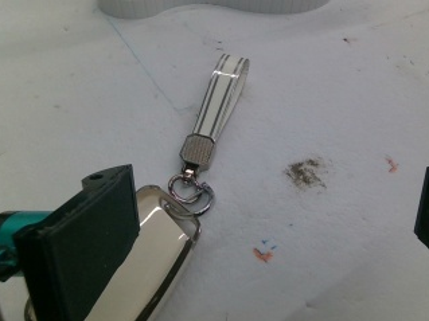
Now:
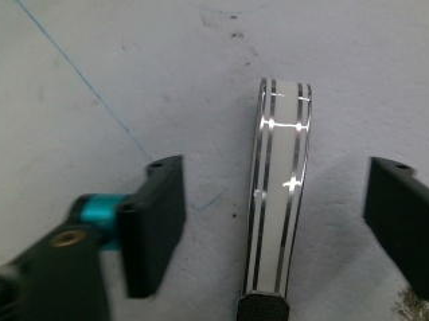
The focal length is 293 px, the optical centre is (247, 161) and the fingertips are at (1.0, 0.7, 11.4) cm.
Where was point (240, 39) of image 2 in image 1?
[220, 51]
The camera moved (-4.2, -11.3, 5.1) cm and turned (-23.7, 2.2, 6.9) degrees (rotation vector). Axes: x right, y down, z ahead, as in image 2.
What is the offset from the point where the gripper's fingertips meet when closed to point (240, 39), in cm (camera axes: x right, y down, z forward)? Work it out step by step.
Match in image 1: (220, 51)
Lens distortion: small
Without the rotation = (220, 51) rotated by (23.7, -2.2, -6.9) degrees = (172, -119)
Disparity in y = -119 - 39 = -158 px
Pixels from centre = -119 - 161 = -280 px
Depth = (focal length * move down - pixels from centre * move ahead) / disparity = (293 * (-11.3) - (-280) * 5.1) / (-158) = (-3310.9 - (-1428)) / (-158) = -1882.9 / (-158) = 11.9 cm
Right of the camera = (x - centre x) * depth / focal length = (240 - 247) * 11.9 / 293 = -0.3 cm
Down from the camera = (y - centre y) * depth / focal length = (39 - 161) * 11.9 / 293 = -5.0 cm
From the fingertips = (right, down, depth) - fingertips = (-0.3, -5.0, 11.9) - (1.0, 0.7, 11.4) = (-1.3, -5.7, 0.5) cm
Is that point where the fingertips would close? no
